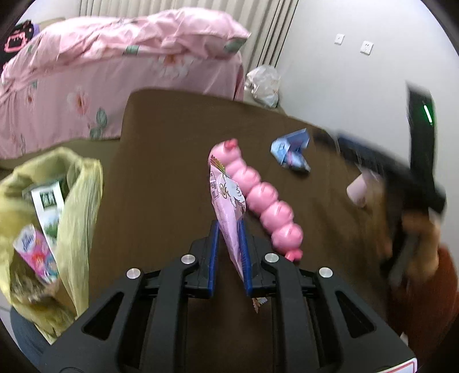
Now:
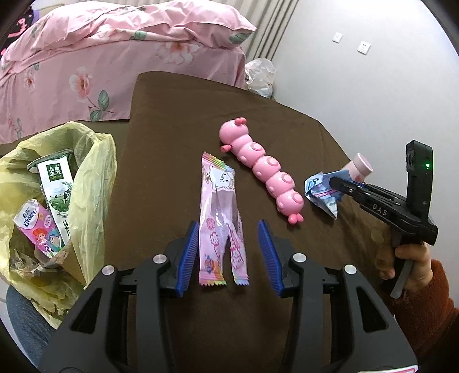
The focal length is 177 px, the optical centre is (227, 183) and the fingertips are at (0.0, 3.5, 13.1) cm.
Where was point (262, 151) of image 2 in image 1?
[256, 178]
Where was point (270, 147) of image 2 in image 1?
[268, 169]
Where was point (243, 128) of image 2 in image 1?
[235, 151]
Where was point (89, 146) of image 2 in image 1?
[78, 174]
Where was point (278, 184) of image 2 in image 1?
[274, 217]
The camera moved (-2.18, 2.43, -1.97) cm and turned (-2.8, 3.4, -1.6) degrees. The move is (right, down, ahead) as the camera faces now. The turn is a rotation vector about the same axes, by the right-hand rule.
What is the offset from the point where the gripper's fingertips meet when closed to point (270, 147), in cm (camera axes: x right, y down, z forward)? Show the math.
Match in image 1: (268, 169)
Lens distortion: too large to triangulate
Depth by eye ~ 26.4 cm
Right of the camera ~ 6.6 cm
Down from the camera ~ -5.6 cm
From the fingertips = (right, down, depth) - fingertips = (6.6, -5.6, 26.4) - (0.0, 3.5, 13.1) = (6.6, -9.1, 13.3) cm
If I closed now, would that point be between the fingertips? no
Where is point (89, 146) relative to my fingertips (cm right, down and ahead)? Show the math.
Match in image 1: (78, 174)
Lens distortion: too large to triangulate
Depth by eye ~ 17.6 cm
Right of the camera ~ -18.2 cm
Down from the camera ~ -4.8 cm
From the fingertips = (right, down, depth) - fingertips = (-18.2, -4.8, 17.6) - (0.0, 3.5, 13.1) = (-18.2, -8.3, 4.5) cm
If I closed now, would that point be between the fingertips? no
